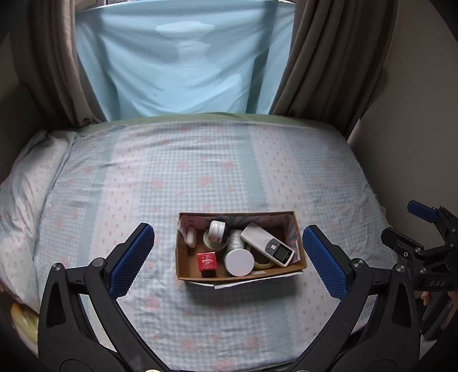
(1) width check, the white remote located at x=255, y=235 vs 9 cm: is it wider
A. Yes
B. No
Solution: B. No
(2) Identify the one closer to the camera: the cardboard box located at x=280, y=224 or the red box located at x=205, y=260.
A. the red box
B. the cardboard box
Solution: A. the red box
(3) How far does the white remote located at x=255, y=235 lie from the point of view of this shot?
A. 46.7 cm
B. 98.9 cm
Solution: A. 46.7 cm
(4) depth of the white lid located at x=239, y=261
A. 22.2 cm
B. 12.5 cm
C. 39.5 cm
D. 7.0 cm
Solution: C. 39.5 cm
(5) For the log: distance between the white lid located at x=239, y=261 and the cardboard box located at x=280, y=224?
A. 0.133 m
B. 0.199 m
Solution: B. 0.199 m
